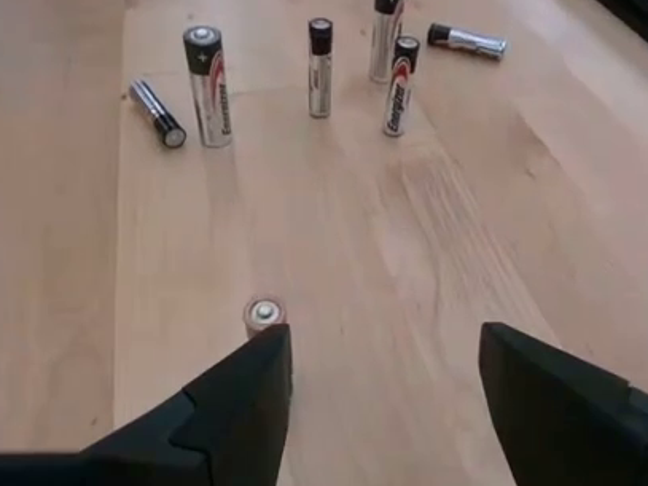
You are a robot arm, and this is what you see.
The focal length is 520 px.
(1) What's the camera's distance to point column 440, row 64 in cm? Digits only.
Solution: 28
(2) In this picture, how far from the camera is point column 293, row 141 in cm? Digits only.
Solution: 23
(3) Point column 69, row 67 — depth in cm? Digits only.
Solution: 26
